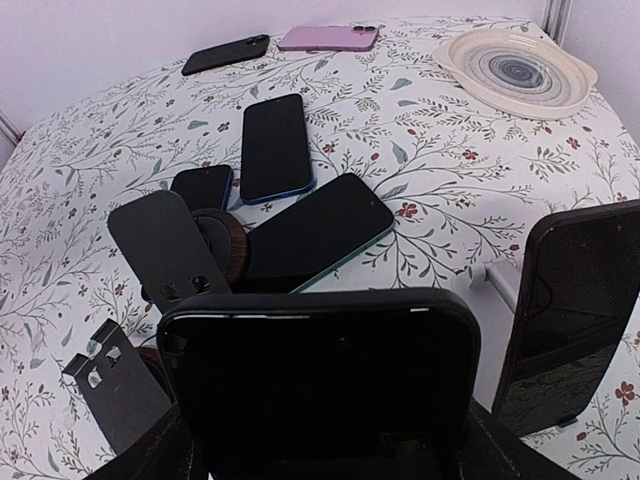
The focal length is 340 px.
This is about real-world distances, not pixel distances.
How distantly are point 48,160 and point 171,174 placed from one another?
1.132 feet

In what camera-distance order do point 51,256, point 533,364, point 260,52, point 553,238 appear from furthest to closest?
point 260,52 → point 51,256 → point 533,364 → point 553,238

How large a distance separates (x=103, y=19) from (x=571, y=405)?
77.0 centimetres

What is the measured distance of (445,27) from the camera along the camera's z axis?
430 mm

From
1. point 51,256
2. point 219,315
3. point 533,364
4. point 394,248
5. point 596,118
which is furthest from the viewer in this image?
point 51,256

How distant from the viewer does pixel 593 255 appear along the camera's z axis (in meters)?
0.103

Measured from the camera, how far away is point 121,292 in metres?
0.288

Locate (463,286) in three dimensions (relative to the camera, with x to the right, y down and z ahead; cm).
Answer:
(10.2, 3.5, 23.0)

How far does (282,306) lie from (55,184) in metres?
0.549

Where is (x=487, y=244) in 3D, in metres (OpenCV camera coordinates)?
(0.131, 0.005, 0.248)

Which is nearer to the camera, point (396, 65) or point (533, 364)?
point (533, 364)

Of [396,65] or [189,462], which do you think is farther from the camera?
[396,65]

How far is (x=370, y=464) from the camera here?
73 mm

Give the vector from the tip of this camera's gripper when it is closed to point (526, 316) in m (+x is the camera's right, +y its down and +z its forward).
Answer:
(0.079, -0.021, 0.022)

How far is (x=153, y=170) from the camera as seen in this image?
370 mm

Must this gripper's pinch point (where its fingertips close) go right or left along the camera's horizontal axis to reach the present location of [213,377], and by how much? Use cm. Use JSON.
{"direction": "left", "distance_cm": 2.5}

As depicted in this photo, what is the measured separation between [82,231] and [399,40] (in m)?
0.493

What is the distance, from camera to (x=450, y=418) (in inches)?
2.72

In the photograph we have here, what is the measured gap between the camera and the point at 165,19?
0.452 meters

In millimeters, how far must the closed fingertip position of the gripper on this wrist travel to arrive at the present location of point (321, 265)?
165

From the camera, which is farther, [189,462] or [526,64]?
[526,64]

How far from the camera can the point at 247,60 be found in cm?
46.2

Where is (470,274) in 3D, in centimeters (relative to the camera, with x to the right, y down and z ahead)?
(10.2, 2.5, 21.7)

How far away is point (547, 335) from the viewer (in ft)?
0.393

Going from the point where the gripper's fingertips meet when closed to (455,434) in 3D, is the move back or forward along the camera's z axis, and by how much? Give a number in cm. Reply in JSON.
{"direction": "back", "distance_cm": 2.3}

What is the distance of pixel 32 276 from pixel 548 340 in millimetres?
516

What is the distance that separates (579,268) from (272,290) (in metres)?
0.203
